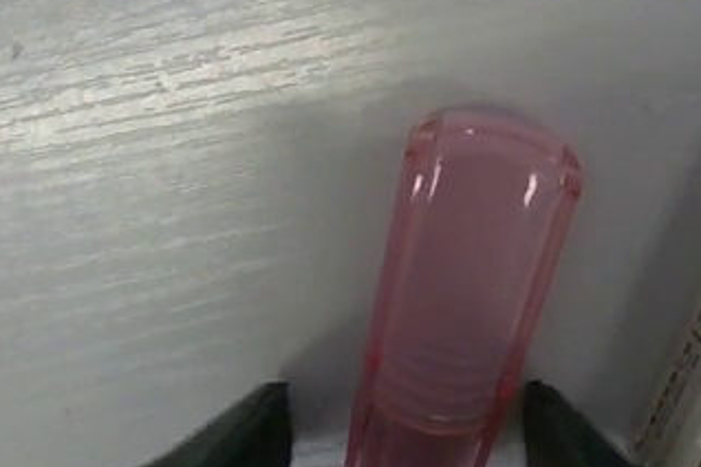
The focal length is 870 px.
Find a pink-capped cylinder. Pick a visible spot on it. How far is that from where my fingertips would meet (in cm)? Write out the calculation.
Where the fingertips would meet: pixel (404, 407), depth ≈ 14.9 cm
Pink-capped cylinder: pixel (490, 186), depth ≈ 12.6 cm
Ahead = object depth − fingertip depth = 12.6 − 14.9 = -2.3 cm
Right of the fingertips ≈ 1.3 cm
Down from the fingertips ≈ -3.5 cm
Total distance = √(ahead² + right² + down²) = √((-2.3)² + 1.3² + (-3.5)²) = 4.4 cm
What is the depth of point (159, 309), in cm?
14.4
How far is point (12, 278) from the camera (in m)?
0.14
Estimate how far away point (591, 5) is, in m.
0.13
